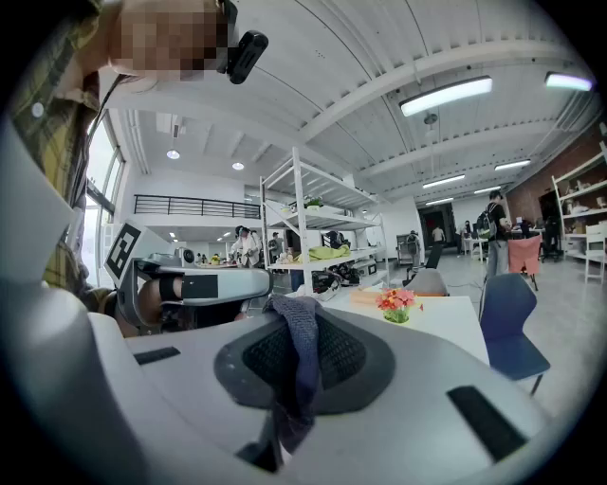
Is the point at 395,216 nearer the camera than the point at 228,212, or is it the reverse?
point at 395,216
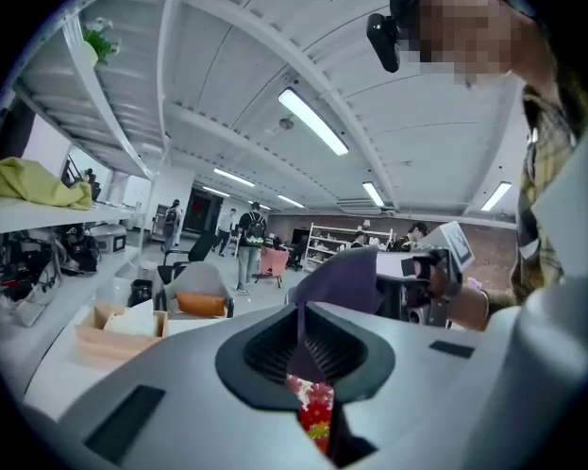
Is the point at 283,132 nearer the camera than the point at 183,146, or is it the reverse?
point at 283,132
